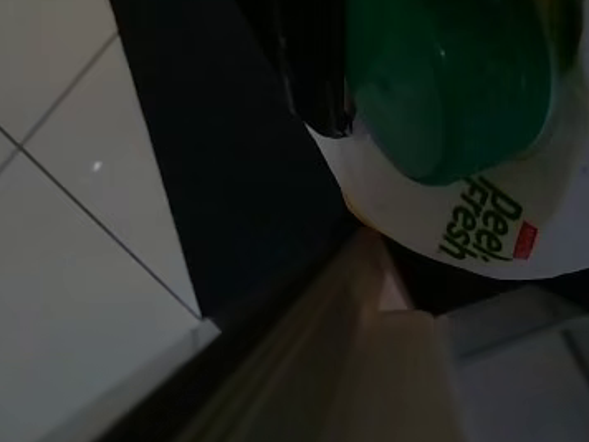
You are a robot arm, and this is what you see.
Prompt: Distance, the spot at pixel (105, 52) to the spot at pixel (116, 221), in centimetres? Round it. Leave out the unit.
Response: 20

Prompt: Distance, the spot at pixel (100, 237) to the spot at pixel (7, 131), in centimetres? Round it. Leave out the unit.
Response: 17

Prompt: Report the depth value at the spot at pixel (116, 221). I need it in centimetres. Round it. Leave out the unit.
Response: 81

